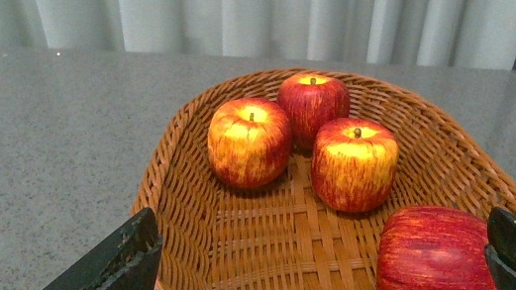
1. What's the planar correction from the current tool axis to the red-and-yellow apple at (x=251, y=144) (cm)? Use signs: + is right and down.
[-3.0, 8.6]
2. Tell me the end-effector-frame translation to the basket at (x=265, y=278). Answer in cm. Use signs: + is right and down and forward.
[-1.8, 13.9, 9.4]
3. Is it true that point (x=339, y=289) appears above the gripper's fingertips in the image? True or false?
False.
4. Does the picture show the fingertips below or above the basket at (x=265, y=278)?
Above.
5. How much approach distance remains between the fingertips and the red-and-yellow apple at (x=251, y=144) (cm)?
17.2
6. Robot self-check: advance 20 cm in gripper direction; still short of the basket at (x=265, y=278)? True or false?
False.
